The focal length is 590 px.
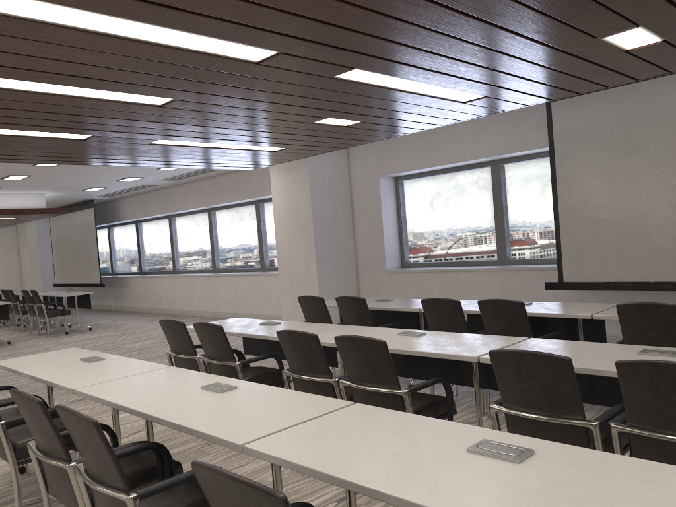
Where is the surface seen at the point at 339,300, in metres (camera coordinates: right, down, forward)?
(0.02, 0.43, 5.41)

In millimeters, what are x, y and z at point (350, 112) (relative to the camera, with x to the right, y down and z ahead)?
(98, -1133, 4696)

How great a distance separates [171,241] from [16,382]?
23.3 feet

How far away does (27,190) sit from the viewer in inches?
465

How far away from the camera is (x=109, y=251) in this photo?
16.8m

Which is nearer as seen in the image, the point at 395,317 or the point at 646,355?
the point at 646,355

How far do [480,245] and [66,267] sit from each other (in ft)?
41.4

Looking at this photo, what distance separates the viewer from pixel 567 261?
624 centimetres

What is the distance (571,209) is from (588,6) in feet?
12.1

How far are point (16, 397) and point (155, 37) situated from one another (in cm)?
172

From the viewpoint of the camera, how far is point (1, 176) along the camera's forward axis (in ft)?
31.8

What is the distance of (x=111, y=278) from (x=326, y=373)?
13.7 m

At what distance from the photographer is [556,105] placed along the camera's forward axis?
6198 mm

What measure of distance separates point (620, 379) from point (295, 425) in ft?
4.12

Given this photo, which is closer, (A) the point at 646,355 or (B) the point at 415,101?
(A) the point at 646,355

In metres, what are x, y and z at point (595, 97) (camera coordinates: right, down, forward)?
(2.60, -1.58, 5.91)

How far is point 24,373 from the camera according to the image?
3680mm

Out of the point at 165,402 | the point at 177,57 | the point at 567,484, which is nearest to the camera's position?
the point at 567,484

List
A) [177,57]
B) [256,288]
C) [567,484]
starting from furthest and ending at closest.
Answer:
[256,288] > [177,57] > [567,484]

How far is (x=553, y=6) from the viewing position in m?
2.73

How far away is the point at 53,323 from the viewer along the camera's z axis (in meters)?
13.7

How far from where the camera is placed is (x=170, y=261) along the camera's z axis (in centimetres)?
1433

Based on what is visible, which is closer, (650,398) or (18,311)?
(650,398)
